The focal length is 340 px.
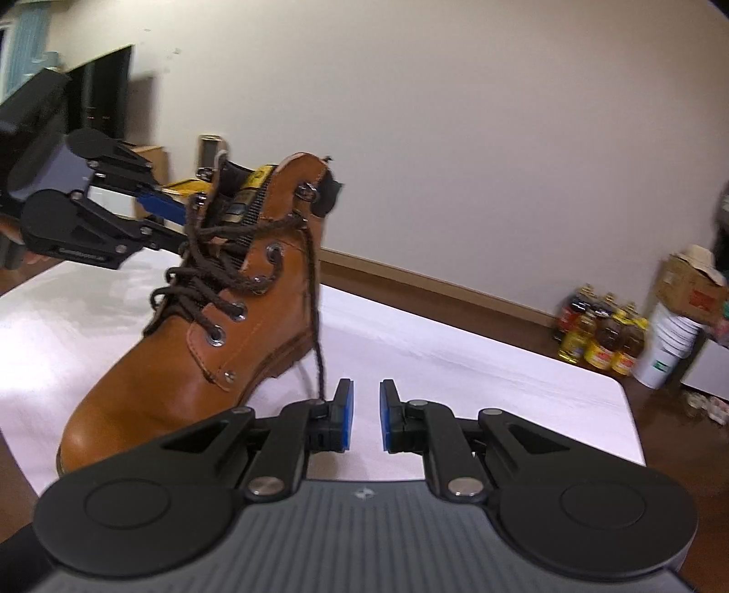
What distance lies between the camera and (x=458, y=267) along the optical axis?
189.5 cm

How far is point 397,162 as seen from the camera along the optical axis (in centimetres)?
172.2

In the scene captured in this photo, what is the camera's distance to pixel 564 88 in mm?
1228

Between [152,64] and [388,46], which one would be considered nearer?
[388,46]

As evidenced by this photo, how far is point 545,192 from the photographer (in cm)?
152.7

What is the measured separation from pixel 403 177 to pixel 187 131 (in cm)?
164.2

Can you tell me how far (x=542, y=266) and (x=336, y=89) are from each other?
1.514 m

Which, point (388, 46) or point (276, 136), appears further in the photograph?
point (276, 136)

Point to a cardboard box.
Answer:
(692, 288)

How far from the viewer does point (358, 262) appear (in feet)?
6.763

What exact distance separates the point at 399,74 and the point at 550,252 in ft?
4.123

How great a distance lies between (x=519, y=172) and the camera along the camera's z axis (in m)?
1.529

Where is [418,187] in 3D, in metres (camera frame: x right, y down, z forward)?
(0.288, -0.612, 1.753)

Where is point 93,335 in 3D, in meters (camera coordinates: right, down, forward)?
(-0.312, 0.040, 0.295)

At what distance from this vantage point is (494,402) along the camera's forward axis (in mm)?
299

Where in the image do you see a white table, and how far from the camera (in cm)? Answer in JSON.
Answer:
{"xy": [455, 364], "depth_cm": 33.8}

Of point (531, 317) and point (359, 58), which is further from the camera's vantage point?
point (531, 317)

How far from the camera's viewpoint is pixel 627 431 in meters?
0.288

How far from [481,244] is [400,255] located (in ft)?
1.568
